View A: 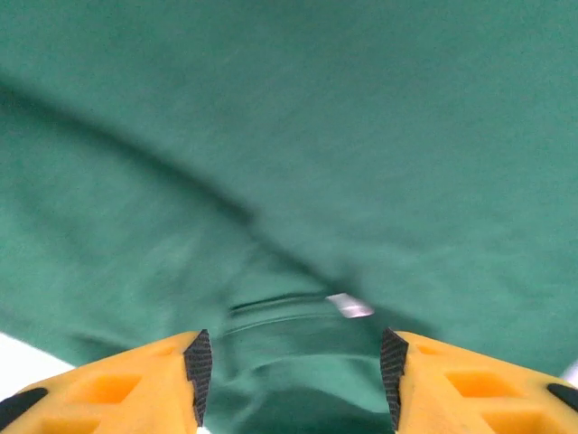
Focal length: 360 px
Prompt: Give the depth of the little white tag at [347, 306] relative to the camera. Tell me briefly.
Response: Depth: 19.6 cm.

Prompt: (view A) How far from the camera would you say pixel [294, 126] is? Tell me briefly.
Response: That's 16.6 cm.

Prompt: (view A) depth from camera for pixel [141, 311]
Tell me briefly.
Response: That's 17.0 cm.

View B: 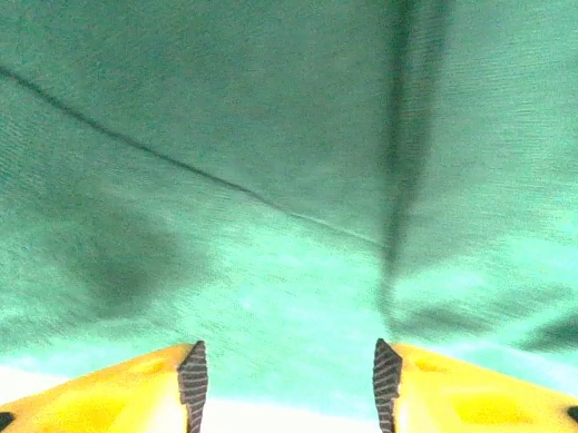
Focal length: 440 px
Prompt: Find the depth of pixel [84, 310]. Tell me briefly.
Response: Pixel [84, 310] sits about 10.8 cm away.

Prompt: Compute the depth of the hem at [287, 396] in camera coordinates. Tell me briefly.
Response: Somewhere near 14.3 cm.

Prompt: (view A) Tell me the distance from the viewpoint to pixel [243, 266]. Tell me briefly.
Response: That's 18.3 cm.

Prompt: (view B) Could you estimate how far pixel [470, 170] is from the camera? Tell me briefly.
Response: Looks like 9.7 cm.

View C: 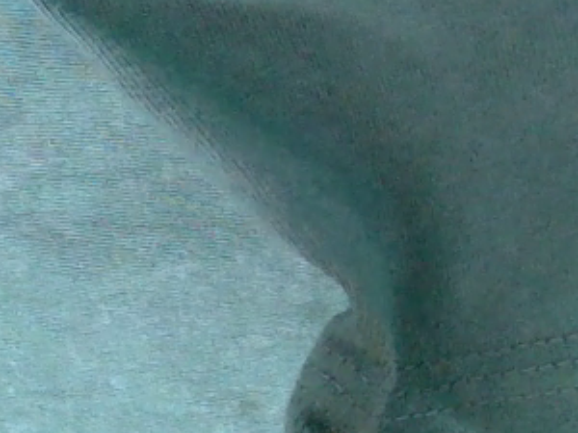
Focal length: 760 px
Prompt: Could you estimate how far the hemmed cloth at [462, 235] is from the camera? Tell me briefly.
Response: About 12.6 cm from the camera.

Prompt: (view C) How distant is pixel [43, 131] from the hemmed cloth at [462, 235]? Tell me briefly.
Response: I'd say 7.5 cm.

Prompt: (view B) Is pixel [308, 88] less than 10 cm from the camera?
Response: yes

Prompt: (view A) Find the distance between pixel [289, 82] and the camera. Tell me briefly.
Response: It's about 15.9 cm away.

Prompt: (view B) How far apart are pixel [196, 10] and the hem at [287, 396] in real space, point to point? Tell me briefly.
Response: approx 11.8 cm

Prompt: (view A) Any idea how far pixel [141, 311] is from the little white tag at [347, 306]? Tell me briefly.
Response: Looks like 10.6 cm.

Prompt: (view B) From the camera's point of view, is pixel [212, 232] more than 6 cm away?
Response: yes

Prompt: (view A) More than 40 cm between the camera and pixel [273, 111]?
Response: no

